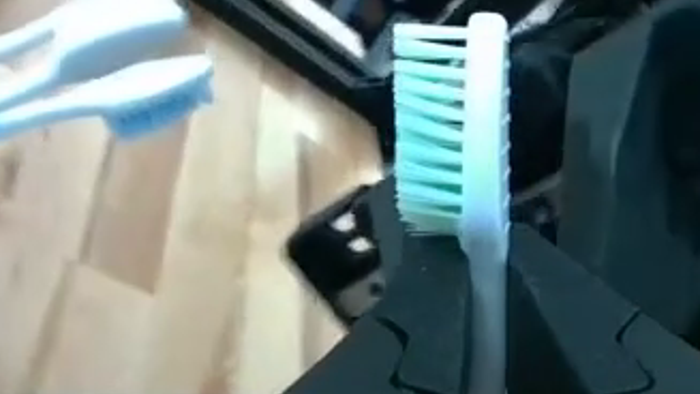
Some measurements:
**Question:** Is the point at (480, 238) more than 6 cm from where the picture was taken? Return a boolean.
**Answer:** True

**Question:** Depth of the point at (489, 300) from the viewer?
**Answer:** 9.0 cm

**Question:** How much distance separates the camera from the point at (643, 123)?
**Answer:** 12.9 cm

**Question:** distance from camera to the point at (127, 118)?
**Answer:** 18.7 cm

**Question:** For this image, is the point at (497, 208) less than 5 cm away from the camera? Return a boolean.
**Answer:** False

